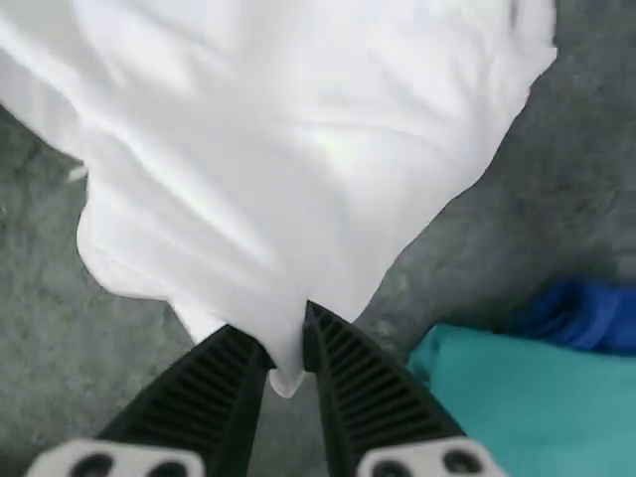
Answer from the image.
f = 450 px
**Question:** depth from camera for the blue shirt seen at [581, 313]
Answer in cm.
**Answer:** 21.1

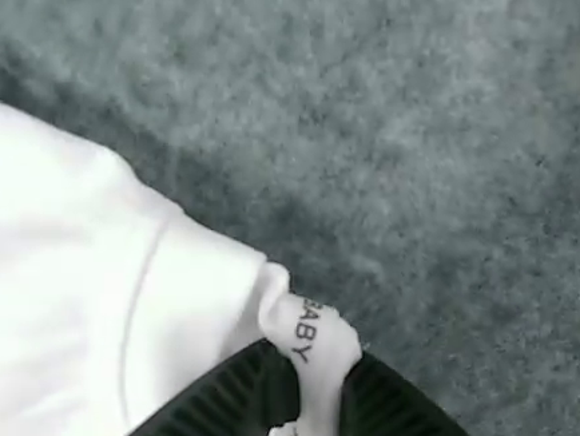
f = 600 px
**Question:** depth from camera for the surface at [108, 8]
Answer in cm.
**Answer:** 12.3

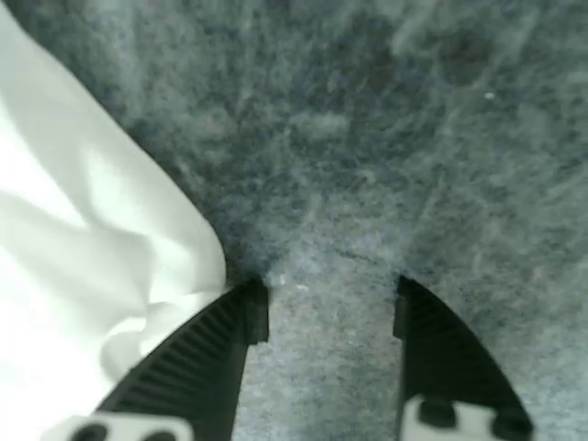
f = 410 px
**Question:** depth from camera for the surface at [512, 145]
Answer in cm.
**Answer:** 9.2

